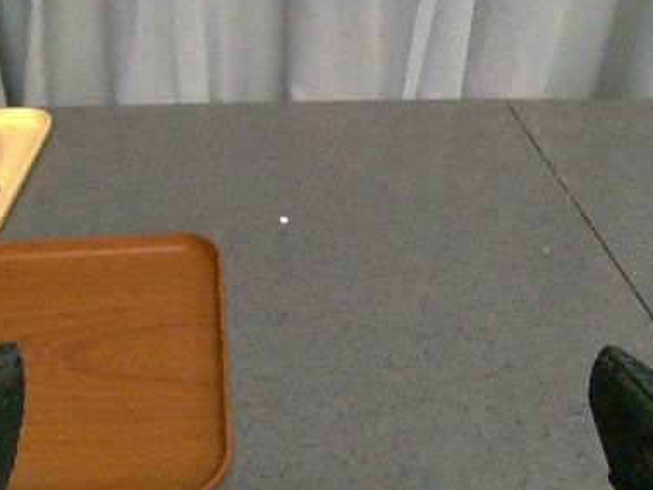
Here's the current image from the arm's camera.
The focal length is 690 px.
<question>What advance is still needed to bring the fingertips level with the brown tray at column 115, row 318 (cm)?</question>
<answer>About 28 centimeters, forward only.</answer>
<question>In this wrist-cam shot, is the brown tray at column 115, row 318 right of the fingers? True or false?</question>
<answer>false</answer>
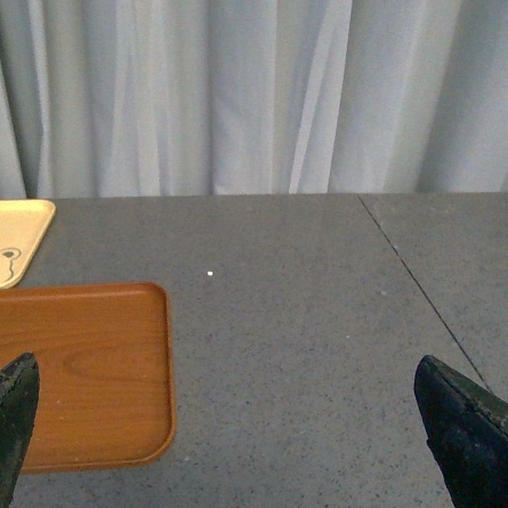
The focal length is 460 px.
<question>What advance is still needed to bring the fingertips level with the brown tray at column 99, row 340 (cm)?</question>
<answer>About 28 centimeters, forward only.</answer>
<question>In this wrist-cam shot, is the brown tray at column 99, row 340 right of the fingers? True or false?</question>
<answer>false</answer>
